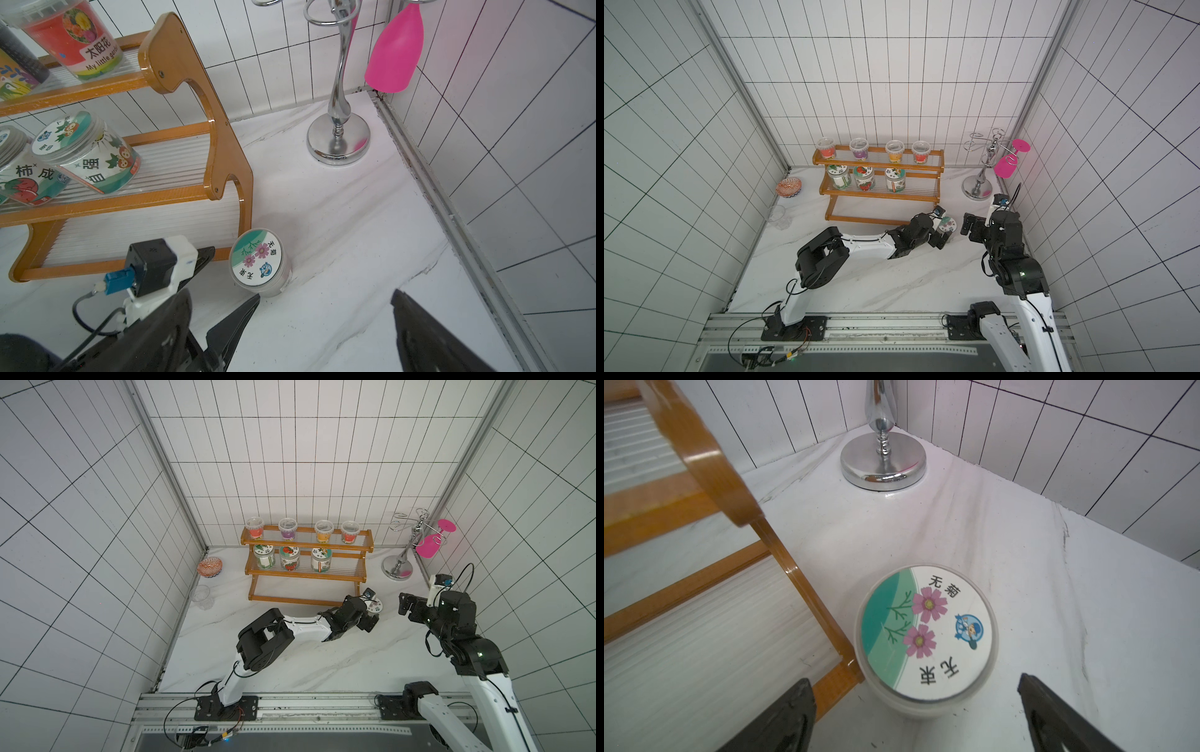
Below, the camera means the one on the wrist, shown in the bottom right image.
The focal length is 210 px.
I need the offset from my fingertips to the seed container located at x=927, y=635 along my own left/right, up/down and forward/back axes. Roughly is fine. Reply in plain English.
1 cm right, 1 cm up and 2 cm forward in the hand's frame.

